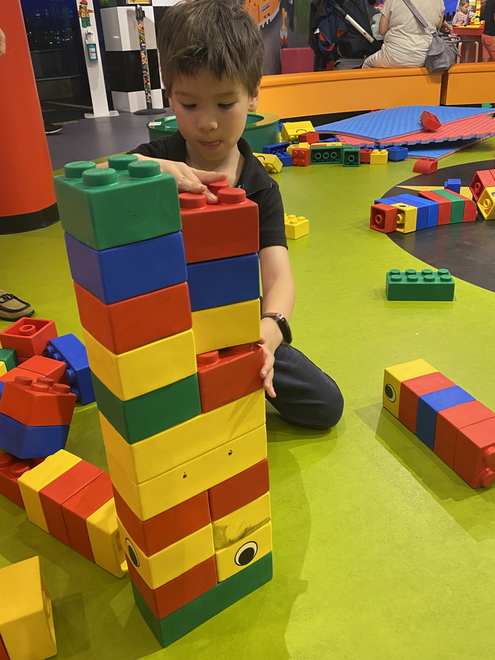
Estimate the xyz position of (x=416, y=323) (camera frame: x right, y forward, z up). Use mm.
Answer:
(550, 1838, 21)

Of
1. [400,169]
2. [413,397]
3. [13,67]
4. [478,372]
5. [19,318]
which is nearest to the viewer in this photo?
[413,397]

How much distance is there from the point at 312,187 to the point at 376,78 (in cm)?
241

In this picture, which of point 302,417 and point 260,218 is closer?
point 260,218

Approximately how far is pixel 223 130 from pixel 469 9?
13.7m

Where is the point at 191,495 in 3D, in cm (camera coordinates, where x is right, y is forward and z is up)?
(-8, 81, -24)

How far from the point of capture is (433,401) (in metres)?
1.25

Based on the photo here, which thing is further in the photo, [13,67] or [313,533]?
[13,67]

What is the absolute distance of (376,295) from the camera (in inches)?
80.4

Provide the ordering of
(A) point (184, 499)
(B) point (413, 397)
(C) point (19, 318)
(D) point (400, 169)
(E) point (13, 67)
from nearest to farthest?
(A) point (184, 499), (B) point (413, 397), (C) point (19, 318), (E) point (13, 67), (D) point (400, 169)

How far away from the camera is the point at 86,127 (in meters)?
5.91

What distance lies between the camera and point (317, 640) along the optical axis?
2.88ft

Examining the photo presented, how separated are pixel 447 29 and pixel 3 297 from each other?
533 centimetres

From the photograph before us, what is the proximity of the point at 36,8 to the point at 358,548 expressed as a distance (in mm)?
7054

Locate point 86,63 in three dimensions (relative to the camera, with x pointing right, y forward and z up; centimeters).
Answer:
(-189, 663, 312)

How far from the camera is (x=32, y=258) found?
2.58 meters

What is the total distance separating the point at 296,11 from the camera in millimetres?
8999

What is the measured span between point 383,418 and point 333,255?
116 cm

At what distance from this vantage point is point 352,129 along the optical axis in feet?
14.7

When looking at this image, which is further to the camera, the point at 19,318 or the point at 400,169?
the point at 400,169

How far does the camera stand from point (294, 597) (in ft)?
3.12

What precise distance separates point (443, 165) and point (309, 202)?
121 cm

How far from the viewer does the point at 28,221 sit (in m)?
2.88
